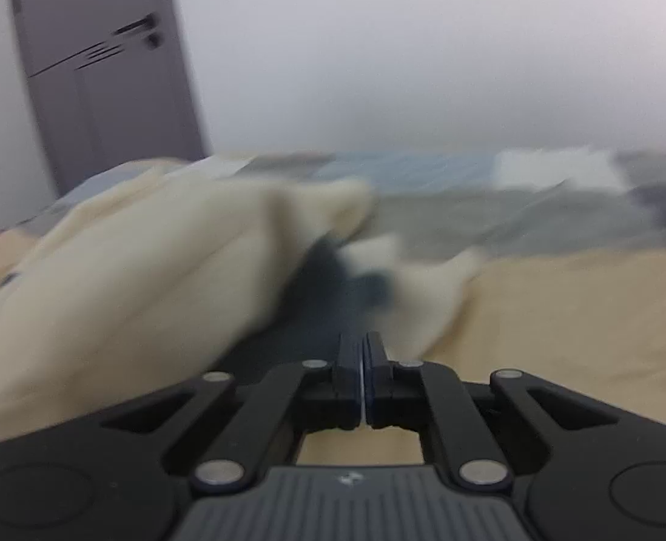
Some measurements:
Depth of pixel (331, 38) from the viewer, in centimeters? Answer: 111.8 cm.
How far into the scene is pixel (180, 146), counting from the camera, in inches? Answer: 58.9 in.
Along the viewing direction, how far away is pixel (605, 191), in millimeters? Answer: 437 mm.
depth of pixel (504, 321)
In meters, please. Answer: 0.317 m.
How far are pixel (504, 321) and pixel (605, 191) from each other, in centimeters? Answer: 24.7 cm.
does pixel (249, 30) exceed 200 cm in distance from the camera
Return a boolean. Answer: False
